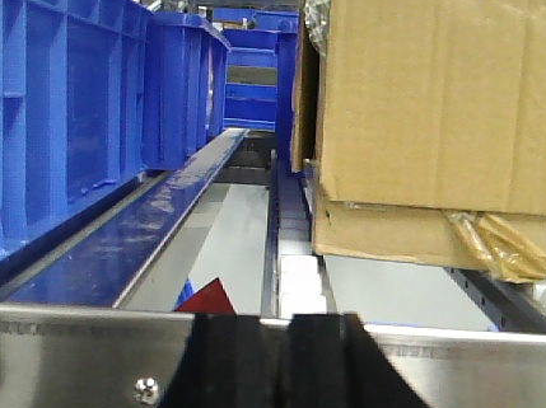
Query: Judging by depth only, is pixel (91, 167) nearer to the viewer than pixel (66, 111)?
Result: Nope
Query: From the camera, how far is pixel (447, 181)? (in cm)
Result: 35.4 cm
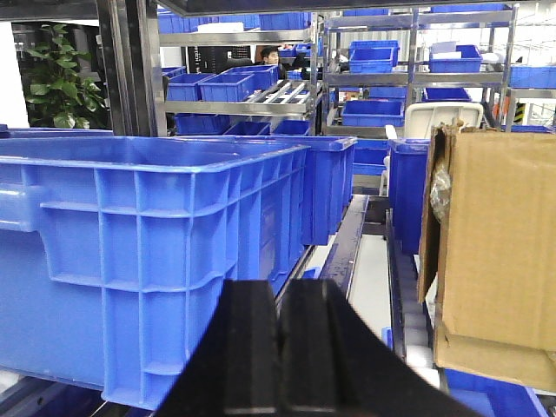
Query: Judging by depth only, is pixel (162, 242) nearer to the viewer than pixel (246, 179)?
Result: Yep
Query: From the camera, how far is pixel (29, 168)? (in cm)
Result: 26.7 cm
